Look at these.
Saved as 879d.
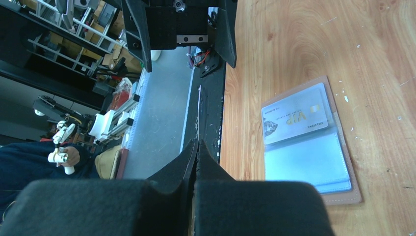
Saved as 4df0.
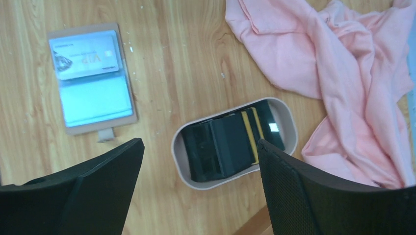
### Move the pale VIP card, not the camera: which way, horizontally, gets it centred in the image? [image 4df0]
Right

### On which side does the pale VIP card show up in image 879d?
Right

